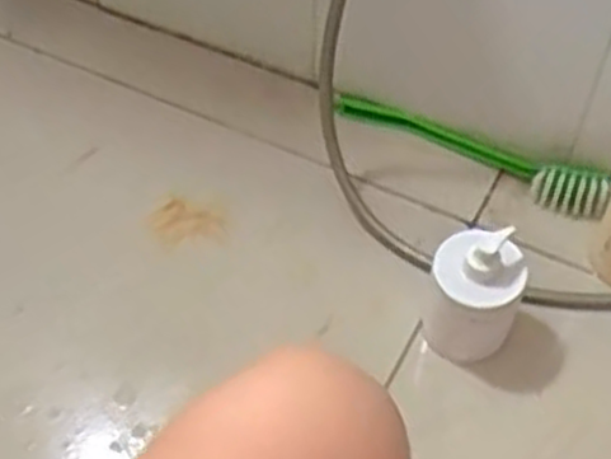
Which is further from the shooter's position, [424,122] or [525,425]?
[424,122]

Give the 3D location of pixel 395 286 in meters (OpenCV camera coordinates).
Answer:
(0.091, 0.058, 1.010)

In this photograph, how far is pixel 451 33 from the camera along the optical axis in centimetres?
104.3

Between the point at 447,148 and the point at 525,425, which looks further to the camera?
the point at 447,148

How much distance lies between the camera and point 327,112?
112.3 cm

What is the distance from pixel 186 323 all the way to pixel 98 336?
9.0 cm

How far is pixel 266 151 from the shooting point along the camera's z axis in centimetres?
113.7

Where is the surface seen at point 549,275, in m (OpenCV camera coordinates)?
(0.245, 0.047, 1.020)

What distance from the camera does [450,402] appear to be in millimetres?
963

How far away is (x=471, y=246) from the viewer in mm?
908

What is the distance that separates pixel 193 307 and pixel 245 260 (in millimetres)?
80

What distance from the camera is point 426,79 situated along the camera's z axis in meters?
1.082

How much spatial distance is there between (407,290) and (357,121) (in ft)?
0.733

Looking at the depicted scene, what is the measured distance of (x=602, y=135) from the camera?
40.92 inches

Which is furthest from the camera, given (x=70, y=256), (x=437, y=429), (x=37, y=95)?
(x=37, y=95)

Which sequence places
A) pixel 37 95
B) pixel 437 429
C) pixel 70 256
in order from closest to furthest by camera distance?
pixel 437 429 → pixel 70 256 → pixel 37 95

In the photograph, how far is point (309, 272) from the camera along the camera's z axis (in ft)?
3.398

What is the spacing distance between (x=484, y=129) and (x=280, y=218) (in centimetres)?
24.0

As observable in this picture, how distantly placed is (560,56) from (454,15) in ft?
0.373

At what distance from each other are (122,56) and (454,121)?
0.403m

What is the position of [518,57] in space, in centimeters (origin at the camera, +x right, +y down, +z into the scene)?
(21.4, -17.2, 103.1)

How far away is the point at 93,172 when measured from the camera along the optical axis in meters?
1.107

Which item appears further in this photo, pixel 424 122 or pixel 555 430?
pixel 424 122
